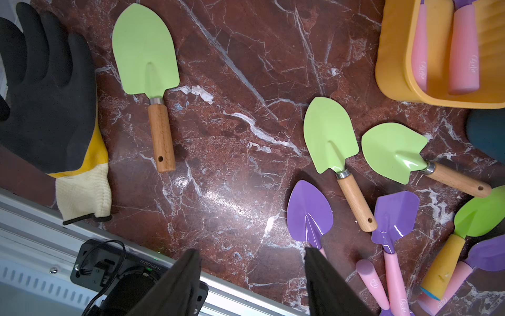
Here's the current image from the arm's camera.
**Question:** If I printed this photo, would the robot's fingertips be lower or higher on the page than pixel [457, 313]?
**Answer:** higher

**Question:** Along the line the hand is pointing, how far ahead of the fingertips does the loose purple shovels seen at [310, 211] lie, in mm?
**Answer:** 144

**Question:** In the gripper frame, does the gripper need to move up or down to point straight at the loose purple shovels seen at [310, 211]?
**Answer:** down

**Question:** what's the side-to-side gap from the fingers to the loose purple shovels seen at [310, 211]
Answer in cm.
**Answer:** right: 9.0

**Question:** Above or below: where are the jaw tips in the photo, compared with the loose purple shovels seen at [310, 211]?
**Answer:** below

